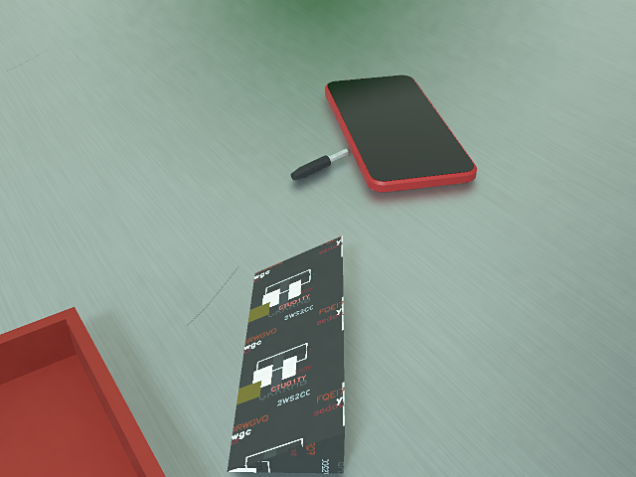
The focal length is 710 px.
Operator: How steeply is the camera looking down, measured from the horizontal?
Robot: 37 degrees
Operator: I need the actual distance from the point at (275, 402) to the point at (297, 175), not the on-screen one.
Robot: 183 mm
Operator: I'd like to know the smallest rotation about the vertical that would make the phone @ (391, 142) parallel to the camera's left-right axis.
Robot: 79 degrees
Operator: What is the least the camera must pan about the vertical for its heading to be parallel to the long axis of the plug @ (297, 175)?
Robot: 48 degrees
